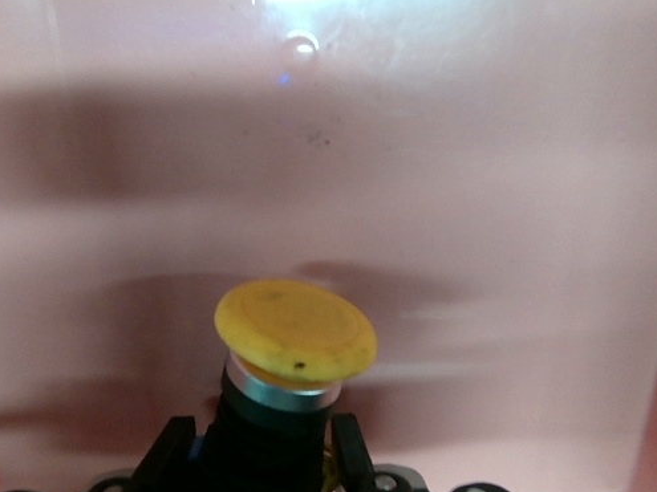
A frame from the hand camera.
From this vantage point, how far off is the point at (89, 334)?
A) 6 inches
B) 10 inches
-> A
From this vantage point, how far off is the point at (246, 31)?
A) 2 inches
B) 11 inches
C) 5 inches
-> C
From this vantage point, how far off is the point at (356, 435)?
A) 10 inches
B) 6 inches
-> B
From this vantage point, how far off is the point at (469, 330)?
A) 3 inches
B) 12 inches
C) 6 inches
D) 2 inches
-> C
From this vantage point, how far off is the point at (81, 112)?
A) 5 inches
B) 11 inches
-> A
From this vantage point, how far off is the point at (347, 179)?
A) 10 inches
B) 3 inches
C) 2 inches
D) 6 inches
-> D
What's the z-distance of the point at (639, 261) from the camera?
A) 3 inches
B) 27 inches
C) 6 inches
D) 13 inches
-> C
